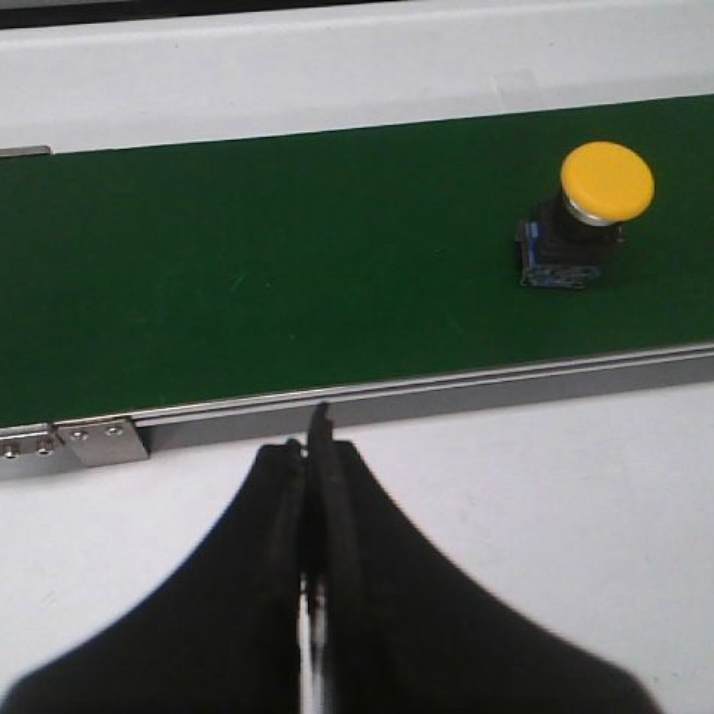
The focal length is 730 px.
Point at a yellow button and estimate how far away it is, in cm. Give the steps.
Pixel: (606, 179)
Opposite edges: (563, 181), (653, 181)
Size in pixels = 653 - 563 = 90 px
Physical size: about 3.7 cm
Distance = focal length * physical size / size in pixels = 730 * 3.7 / 90 = 30.0 cm
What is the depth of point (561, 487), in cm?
39.6
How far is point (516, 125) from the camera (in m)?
0.409
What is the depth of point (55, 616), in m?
0.359
